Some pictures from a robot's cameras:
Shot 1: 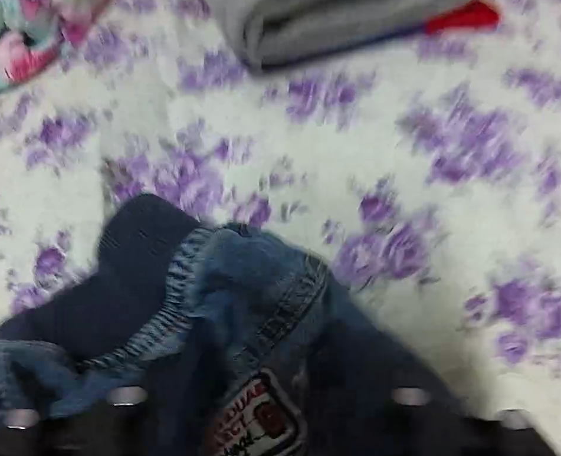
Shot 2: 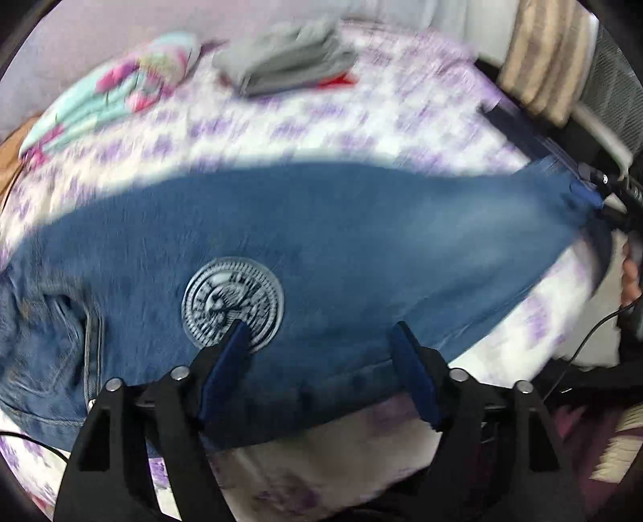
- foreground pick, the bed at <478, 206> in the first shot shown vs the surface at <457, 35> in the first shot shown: The bed at <478, 206> in the first shot shown.
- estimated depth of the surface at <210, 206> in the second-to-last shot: 16.0 cm.
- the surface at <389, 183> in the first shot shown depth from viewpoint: 16.1 cm.
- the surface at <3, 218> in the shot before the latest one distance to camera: 15.4 cm.
